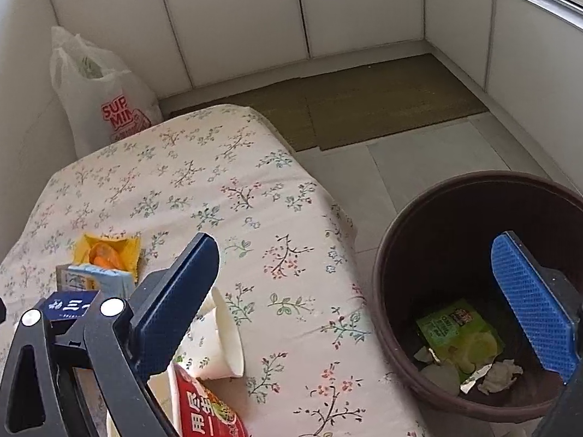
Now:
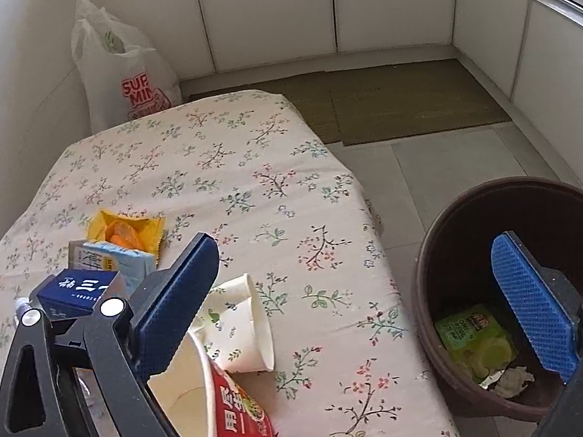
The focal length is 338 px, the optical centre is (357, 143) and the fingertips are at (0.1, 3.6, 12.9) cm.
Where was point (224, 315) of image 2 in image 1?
[194, 326]
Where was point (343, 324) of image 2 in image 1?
[306, 329]
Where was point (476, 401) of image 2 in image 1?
[438, 403]
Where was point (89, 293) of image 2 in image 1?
[74, 312]
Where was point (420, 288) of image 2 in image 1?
[378, 290]
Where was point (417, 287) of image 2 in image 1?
[376, 290]
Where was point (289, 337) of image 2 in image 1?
[256, 344]
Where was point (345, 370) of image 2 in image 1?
[310, 374]
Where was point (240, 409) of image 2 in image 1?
[208, 413]
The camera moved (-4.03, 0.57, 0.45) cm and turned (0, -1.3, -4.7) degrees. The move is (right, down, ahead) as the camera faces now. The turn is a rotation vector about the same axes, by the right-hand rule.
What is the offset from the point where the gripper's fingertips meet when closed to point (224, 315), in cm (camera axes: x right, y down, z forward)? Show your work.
Match in image 1: (194, 326)
Lens distortion: too large to triangulate
Estimated depth ≈ 23.9 cm
Right of the camera ≈ -11.1 cm
Down from the camera ≈ 14.4 cm
From the fingertips = (right, down, depth) − fingertips = (-11.1, 14.4, 23.9) − (0.1, 3.6, 12.9) = (-11.2, 10.8, 11.0) cm
Between the fingers? no
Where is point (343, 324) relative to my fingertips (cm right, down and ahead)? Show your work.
Match in image 1: (306, 329)
Lens distortion: too large to triangulate
Estimated depth ≈ 26.4 cm
Right of the camera ≈ -1.3 cm
Down from the camera ≈ 15.8 cm
From the fingertips = (right, down, depth) − fingertips = (-1.3, 15.8, 26.4) − (0.1, 3.6, 12.9) = (-1.4, 12.2, 13.5) cm
Between the fingers? no
